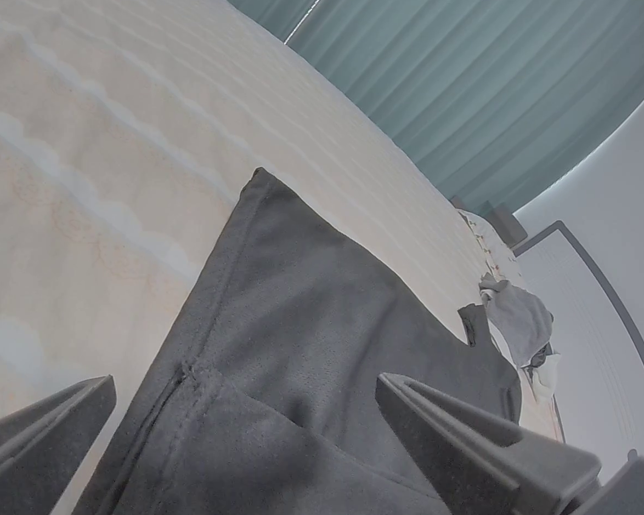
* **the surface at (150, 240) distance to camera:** 4.9 in
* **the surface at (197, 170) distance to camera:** 7.1 in
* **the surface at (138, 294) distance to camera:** 4.2 in
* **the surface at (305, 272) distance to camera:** 7.7 in
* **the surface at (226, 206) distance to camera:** 7.2 in
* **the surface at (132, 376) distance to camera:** 3.5 in
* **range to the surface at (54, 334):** 2.9 in
